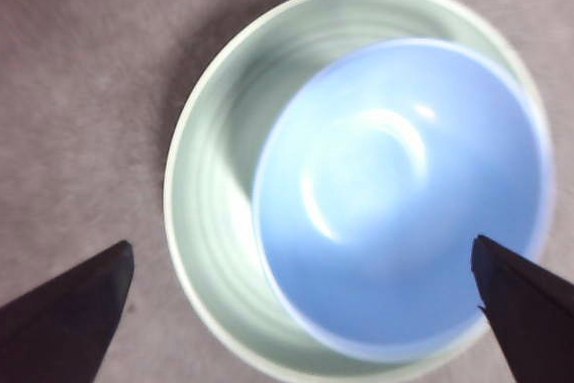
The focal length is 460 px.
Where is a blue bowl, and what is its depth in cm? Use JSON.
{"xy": [410, 150], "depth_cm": 24.9}
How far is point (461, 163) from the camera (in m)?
0.237
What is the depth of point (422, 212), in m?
0.246
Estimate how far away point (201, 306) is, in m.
0.209
